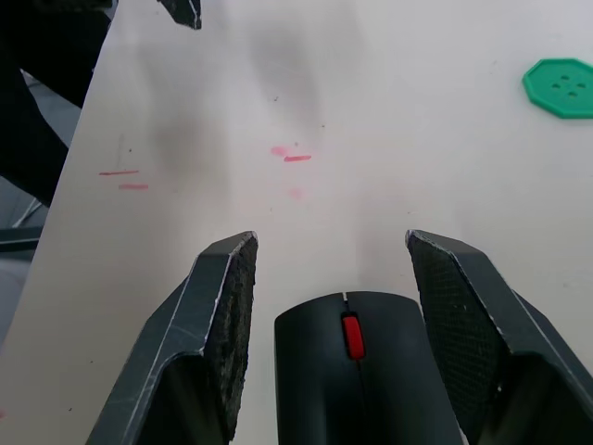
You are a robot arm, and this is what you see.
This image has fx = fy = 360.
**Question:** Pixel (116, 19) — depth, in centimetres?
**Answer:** 27.9 cm.

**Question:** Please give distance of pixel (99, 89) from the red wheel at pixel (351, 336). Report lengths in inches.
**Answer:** 9.1 in.

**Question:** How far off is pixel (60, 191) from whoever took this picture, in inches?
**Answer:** 7.9 in.

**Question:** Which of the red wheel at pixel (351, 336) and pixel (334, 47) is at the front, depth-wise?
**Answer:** The red wheel at pixel (351, 336).

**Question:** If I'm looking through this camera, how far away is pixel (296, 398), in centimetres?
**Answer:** 12.1 cm.

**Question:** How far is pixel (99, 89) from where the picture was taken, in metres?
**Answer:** 0.241 m.

